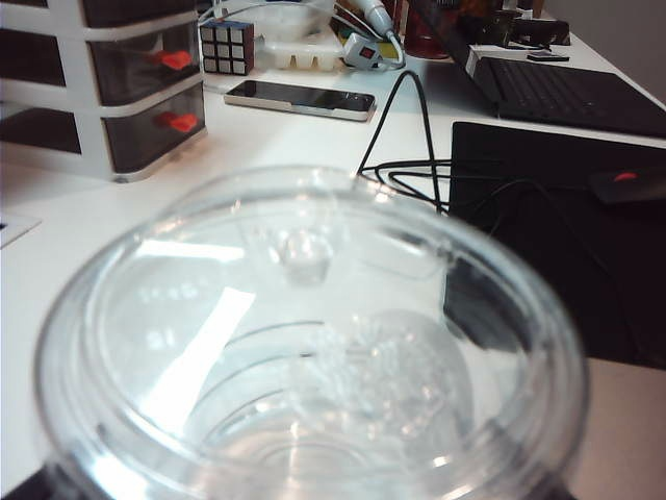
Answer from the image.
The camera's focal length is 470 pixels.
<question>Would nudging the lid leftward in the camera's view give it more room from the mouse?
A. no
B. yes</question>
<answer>B. yes</answer>
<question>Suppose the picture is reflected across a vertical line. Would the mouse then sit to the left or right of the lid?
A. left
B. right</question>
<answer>A. left</answer>
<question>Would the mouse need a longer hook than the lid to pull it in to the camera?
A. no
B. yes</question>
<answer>B. yes</answer>
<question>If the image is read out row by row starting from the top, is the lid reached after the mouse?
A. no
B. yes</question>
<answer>B. yes</answer>
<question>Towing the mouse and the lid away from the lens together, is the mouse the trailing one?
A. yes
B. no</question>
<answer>B. no</answer>
